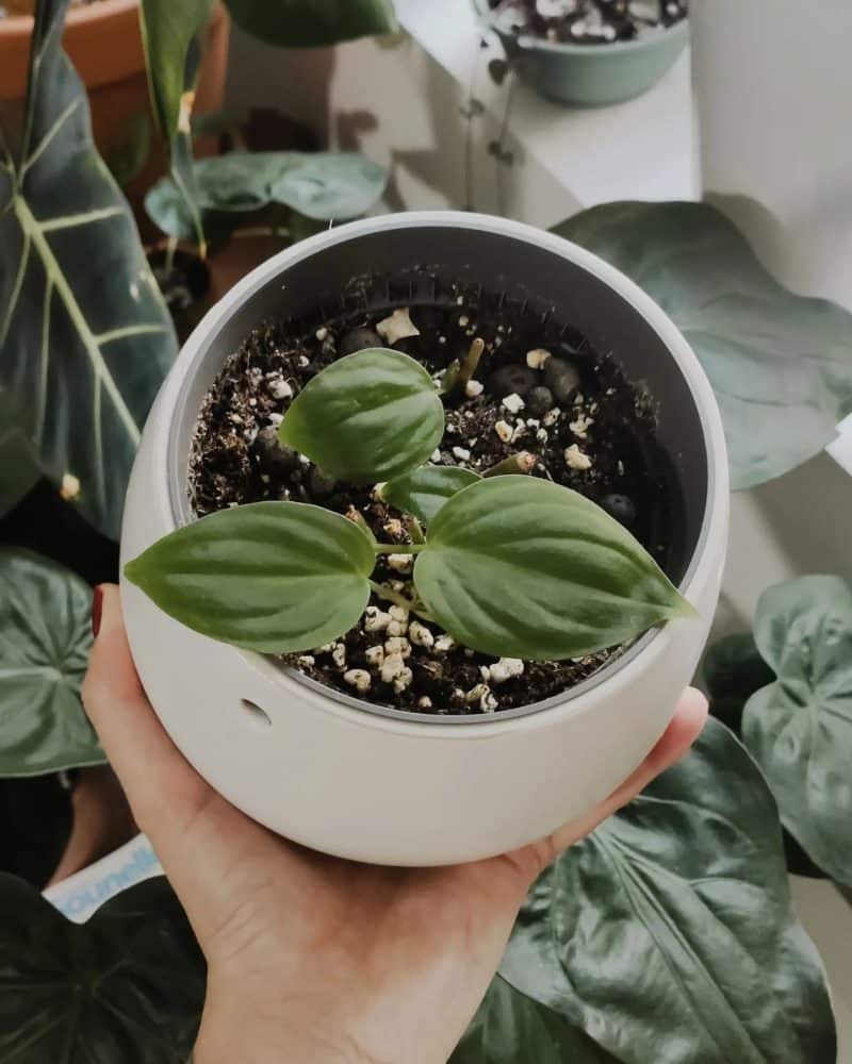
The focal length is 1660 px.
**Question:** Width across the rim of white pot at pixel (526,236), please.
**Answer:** ~0.124 m

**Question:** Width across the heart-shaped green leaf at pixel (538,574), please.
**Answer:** ~0.037 m

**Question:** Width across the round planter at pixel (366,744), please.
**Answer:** ~0.139 m

